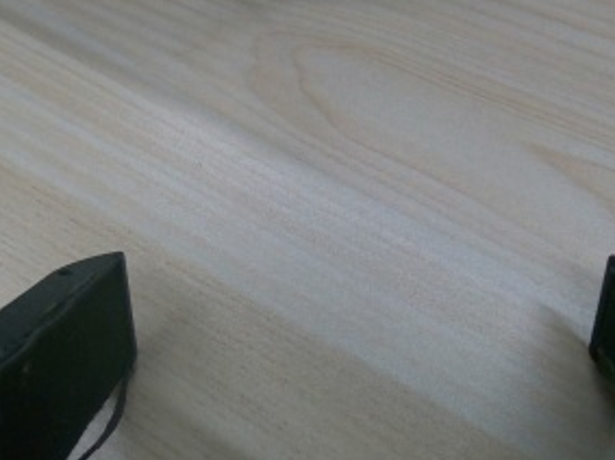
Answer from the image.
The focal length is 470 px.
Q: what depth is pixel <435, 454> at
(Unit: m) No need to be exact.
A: 0.09 meters
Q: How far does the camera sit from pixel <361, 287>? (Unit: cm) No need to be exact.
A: 10 centimeters
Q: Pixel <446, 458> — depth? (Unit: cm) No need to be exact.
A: 9 centimeters
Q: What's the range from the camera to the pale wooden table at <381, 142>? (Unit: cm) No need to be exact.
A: 12 centimeters
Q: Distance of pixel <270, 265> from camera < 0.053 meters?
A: No
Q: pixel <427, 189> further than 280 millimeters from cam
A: No
